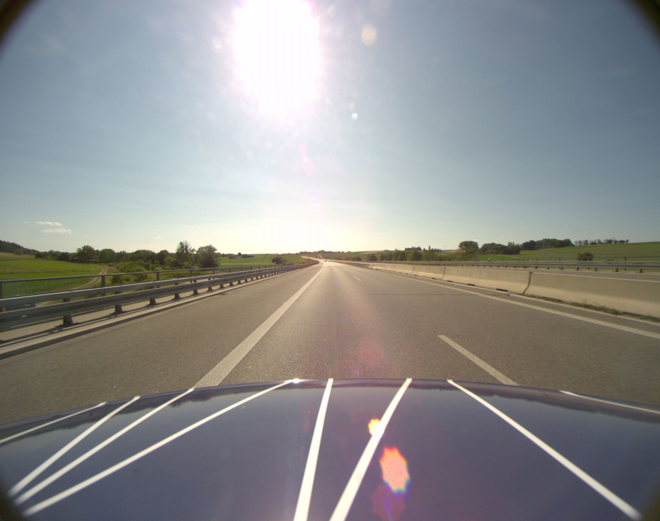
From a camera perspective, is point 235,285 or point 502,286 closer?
point 502,286

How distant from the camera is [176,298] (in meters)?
9.69

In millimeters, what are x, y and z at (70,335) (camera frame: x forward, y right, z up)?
(5400, -6076, -1697)

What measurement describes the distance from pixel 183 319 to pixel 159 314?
4.32 ft

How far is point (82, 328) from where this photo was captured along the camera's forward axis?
6.04 meters

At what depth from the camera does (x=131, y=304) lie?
7.17 meters

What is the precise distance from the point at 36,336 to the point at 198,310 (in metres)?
3.69

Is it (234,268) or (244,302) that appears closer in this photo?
(244,302)

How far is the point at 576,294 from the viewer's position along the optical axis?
21.3 feet

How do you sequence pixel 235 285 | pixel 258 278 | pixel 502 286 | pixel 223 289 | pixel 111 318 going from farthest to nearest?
pixel 258 278
pixel 235 285
pixel 223 289
pixel 502 286
pixel 111 318

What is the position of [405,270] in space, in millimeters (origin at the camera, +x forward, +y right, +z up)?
(21539, 6912, -689)

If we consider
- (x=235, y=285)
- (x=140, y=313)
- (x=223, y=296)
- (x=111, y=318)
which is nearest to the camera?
(x=111, y=318)

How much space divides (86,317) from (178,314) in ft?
7.67

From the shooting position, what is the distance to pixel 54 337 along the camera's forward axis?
5264mm

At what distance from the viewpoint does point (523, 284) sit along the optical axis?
8294 mm

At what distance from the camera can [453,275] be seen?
13116mm

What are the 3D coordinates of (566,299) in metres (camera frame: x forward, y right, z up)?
(6.69, 6.79, -1.06)

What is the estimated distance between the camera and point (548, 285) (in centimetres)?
732

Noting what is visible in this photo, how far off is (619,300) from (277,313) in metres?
8.84

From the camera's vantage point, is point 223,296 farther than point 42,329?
Yes

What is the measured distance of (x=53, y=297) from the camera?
6256 mm

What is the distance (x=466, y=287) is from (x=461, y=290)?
616 millimetres

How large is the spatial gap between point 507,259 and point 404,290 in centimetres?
2569
